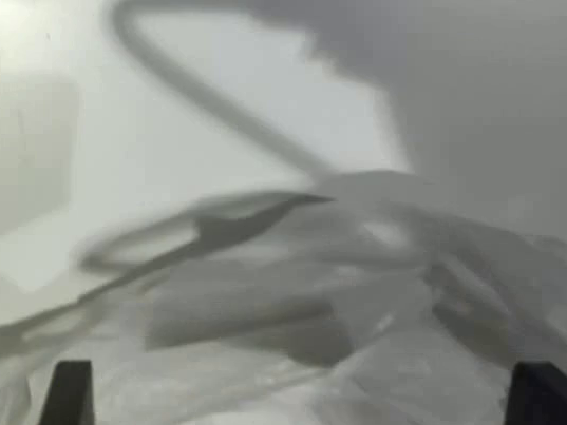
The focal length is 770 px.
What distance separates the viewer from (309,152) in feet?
0.919

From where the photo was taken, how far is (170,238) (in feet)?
0.923

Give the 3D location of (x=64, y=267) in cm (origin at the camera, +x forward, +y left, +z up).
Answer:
(27.9, 8.1, -2.0)

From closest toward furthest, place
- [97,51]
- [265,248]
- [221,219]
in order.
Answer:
1. [265,248]
2. [97,51]
3. [221,219]

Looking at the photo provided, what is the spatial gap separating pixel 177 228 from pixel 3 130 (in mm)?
71

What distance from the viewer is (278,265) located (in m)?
0.234

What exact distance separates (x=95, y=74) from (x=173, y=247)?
6.8 cm

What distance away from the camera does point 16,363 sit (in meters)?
0.227

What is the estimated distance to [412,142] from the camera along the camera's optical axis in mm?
284

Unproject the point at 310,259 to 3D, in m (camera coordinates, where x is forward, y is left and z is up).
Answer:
(0.233, -0.008, -0.014)

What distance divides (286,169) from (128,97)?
6.1cm

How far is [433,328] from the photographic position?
28.2 cm

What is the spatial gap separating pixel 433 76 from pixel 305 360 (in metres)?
0.107

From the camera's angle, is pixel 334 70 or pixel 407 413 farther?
pixel 407 413

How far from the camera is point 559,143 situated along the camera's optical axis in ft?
0.954

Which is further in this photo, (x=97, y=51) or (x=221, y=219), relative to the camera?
(x=221, y=219)

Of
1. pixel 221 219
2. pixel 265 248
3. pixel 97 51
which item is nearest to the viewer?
pixel 265 248

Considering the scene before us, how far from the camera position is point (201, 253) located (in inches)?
11.21

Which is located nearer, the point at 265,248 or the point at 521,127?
the point at 265,248

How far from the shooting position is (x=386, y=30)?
0.272 metres

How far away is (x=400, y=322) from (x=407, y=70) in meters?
0.085

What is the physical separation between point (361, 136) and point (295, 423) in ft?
0.363

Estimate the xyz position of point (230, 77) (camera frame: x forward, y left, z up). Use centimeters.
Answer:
(26.9, 1.9, 4.6)
